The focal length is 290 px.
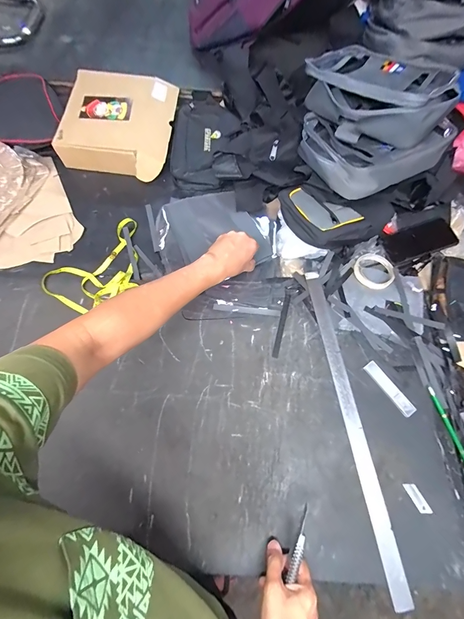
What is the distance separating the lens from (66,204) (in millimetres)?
720

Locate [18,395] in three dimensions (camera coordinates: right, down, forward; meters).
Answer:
(-0.199, 0.080, 0.271)

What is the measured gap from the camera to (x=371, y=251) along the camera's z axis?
68.6 cm

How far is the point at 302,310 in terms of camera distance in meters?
0.621

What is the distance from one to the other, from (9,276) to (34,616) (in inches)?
25.47

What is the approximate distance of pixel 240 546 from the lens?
0.472 m

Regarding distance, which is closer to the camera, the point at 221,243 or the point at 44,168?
the point at 221,243

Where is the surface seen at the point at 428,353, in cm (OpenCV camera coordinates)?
(39.7, 8.9, 58.7)

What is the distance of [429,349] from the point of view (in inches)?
23.43

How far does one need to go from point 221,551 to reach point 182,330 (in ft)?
1.242

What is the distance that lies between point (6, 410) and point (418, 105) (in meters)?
0.780

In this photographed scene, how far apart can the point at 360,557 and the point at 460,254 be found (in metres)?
0.658

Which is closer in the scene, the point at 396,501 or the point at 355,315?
the point at 396,501

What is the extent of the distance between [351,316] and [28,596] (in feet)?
1.962

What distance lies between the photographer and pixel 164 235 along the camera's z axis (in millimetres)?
667

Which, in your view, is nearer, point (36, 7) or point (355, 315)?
point (355, 315)

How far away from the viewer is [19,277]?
0.653m

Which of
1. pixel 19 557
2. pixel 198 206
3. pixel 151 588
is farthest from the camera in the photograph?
pixel 198 206

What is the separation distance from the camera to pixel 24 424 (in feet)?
0.872

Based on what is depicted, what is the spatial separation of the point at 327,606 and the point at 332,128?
163.9 cm

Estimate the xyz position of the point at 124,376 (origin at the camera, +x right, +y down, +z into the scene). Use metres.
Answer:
(-0.212, 0.131, 0.572)

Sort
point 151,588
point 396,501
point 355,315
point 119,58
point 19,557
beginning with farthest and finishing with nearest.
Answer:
point 119,58, point 355,315, point 396,501, point 151,588, point 19,557

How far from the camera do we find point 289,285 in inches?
25.06
